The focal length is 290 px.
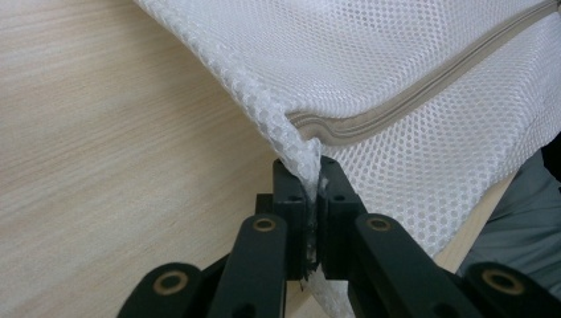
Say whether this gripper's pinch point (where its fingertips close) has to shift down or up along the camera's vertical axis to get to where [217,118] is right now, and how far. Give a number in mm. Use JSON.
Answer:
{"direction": "up", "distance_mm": 28}

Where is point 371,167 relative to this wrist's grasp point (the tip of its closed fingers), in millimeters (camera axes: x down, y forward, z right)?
(-3, 25, 34)

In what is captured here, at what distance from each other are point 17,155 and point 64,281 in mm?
53

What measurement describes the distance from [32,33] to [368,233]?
0.564 ft

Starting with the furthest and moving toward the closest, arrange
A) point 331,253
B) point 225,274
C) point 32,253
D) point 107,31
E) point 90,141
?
point 107,31
point 90,141
point 32,253
point 331,253
point 225,274

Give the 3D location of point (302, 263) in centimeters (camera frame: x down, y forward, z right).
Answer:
(2.9, 8.0, 0.6)

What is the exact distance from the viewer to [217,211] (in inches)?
5.03

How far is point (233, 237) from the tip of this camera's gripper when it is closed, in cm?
4.2

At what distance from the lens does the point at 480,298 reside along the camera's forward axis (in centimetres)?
5.2

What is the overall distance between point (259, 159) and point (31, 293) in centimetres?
9.9

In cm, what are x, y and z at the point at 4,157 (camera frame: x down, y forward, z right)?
(-0.1, 10.9, -10.6)

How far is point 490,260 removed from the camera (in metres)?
0.234

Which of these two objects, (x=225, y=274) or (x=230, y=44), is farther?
(x=230, y=44)

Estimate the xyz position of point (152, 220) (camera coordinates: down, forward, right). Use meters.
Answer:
(0.025, 0.117, -0.052)

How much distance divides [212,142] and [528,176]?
1.105ft

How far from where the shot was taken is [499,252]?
241 mm

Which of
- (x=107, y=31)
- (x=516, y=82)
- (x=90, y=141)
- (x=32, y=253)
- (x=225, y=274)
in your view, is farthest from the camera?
(x=516, y=82)

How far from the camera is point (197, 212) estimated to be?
0.409 ft

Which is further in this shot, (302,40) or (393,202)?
(302,40)

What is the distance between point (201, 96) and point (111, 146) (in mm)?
50

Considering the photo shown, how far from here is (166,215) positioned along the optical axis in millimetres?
120

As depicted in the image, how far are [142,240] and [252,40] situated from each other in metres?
0.123

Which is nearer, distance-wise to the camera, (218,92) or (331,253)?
(331,253)

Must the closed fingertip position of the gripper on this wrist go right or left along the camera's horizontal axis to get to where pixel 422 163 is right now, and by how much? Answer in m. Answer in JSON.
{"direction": "right", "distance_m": 0.063}

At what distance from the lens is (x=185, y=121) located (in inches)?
5.58

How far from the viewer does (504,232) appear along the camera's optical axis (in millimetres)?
258

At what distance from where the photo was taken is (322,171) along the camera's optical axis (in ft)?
0.308
